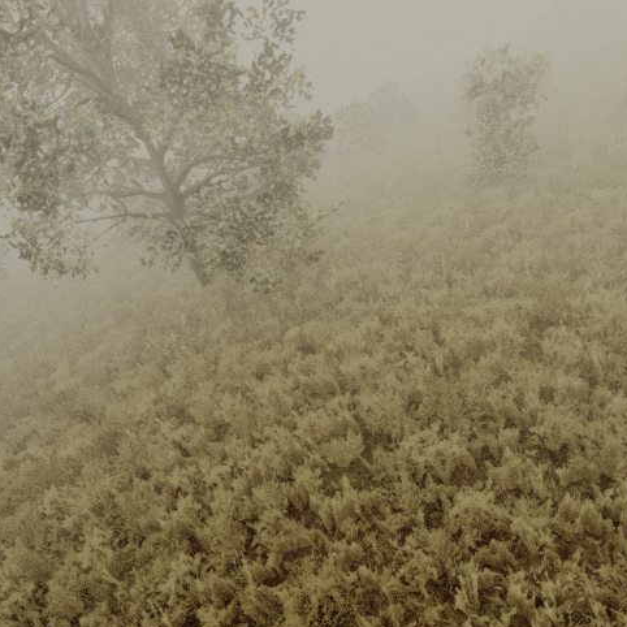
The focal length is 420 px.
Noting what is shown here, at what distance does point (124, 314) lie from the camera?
12.0 meters

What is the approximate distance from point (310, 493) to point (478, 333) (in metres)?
3.25

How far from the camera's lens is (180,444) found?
6.39 metres

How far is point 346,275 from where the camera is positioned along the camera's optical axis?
354 inches

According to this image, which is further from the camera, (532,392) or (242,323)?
(242,323)

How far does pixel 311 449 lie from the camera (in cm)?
548

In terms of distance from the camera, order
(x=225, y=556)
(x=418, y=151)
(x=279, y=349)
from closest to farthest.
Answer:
(x=225, y=556) < (x=279, y=349) < (x=418, y=151)

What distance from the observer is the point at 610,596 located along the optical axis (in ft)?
10.4

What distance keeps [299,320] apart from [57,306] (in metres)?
12.0

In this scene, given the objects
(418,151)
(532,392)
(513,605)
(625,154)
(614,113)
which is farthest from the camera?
(418,151)

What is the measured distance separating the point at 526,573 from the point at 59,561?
5372 mm

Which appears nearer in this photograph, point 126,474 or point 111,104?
point 126,474

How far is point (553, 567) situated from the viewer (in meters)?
3.59

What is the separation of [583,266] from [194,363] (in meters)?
6.73

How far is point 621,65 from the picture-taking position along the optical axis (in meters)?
18.8

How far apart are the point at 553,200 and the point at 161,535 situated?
1027 centimetres

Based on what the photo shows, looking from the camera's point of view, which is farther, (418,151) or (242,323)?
(418,151)

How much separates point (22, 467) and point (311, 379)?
5.32 m

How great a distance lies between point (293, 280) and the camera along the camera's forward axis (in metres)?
9.80

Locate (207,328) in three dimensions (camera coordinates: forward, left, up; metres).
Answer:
(9.66, 2.52, -0.37)

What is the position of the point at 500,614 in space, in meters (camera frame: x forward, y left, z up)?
(3.40, -1.51, -2.47)

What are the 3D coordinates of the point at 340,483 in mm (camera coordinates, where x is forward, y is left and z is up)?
(4992, -310, -2069)

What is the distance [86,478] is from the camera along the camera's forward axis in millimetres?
5821
